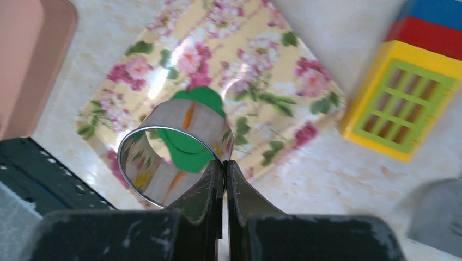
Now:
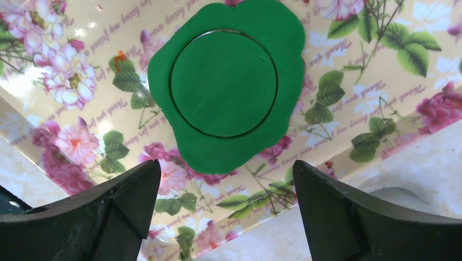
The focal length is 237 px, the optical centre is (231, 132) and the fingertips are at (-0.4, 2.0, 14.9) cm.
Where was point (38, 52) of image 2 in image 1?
[112, 115]
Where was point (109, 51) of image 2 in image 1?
[139, 113]
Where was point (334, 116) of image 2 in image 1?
[248, 140]
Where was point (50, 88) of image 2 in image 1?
[116, 131]
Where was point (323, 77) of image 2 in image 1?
[238, 120]
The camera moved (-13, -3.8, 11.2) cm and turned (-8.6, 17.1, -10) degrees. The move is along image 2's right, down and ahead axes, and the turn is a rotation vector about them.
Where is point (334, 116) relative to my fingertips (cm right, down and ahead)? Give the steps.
Match in image 1: (248, 140)
Lens distortion: small
Without the rotation = (248, 140) rotated by (8.6, -17.1, 10) degrees = (178, 101)
Disparity in x = 178 - 334 = -156 px
Pixels from centre = 178 - 231 = -53 px
Depth = (focal length × move right - pixels from centre × move ahead) / disparity = (237 × (-13) - (-53) × 11.2) / (-156) = (-3081 - (-593.6)) / (-156) = -2487.4 / (-156) = 15.9 cm
Right of the camera = (x - centre x) × depth / focal length = (334 - 231) × 15.9 / 237 = 6.9 cm
Down from the camera = (y - centre y) × depth / focal length = (116 - 132) × 15.9 / 237 = -1.1 cm
Offset = (right, down, depth) - fingertips = (6.9, -1.1, 15.9) - (-0.4, 2.0, 14.9) = (7.3, -3.1, 1.0) cm
Between the fingers? no
